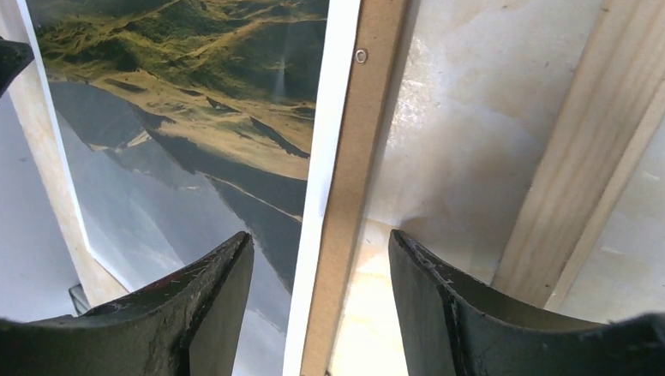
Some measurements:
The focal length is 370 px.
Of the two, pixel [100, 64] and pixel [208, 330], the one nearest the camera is pixel [208, 330].
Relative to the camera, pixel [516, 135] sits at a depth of 105mm.
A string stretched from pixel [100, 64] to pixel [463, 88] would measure 225mm.
